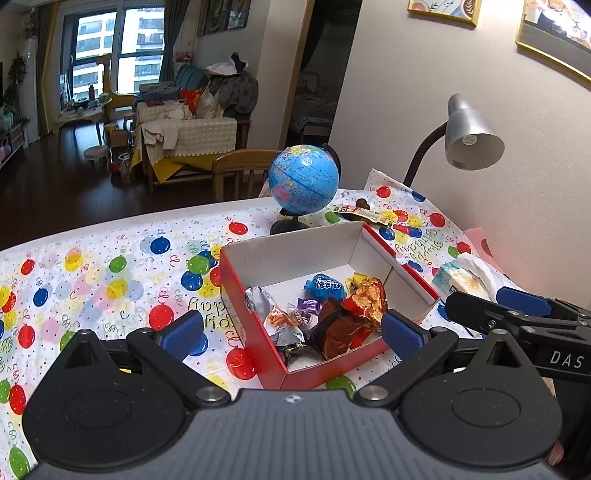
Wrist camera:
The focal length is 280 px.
Tell me the width of the globe in the real world. Answer in millimetres.
Answer: 134 mm
Length of the straight line joining the globe at pixel column 304, row 174 and the lamp at pixel column 472, row 145 in millimetres?
Answer: 388 mm
